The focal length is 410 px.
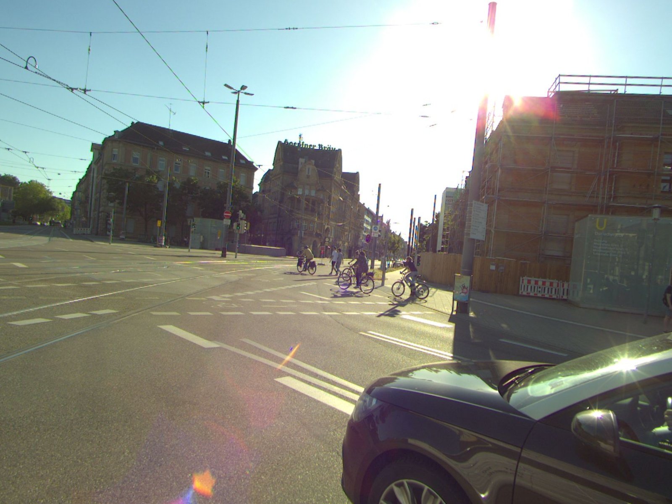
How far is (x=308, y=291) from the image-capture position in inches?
615

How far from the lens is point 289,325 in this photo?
8338 mm

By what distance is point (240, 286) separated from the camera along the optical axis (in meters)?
14.6

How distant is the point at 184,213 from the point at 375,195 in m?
43.4

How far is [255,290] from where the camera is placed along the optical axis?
45.6 feet

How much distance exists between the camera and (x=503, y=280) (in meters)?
23.9

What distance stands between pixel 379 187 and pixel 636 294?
21.2 m

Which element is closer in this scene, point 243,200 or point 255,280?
point 255,280

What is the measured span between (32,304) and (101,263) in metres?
11.7

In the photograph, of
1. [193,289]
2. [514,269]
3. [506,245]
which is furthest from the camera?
[506,245]

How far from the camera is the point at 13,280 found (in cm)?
1039

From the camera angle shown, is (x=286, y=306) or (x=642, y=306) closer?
(x=286, y=306)

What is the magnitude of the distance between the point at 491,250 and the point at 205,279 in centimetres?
2205

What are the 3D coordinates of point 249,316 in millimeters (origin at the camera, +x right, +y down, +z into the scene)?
(-1821, 1311, 8774)

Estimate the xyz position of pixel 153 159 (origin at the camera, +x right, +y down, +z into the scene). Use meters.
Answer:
(-30.91, -15.12, 72.22)

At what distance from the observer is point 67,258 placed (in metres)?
19.5

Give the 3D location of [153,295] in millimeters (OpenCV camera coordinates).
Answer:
(-4442, 1013, 10258)

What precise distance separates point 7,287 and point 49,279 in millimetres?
2058

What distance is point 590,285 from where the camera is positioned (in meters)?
18.5

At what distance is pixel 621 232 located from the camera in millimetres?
18126

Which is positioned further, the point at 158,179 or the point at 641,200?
the point at 158,179

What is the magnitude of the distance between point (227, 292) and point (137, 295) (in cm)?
271

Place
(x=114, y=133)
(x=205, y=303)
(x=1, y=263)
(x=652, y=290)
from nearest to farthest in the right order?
(x=205, y=303) < (x=1, y=263) < (x=652, y=290) < (x=114, y=133)
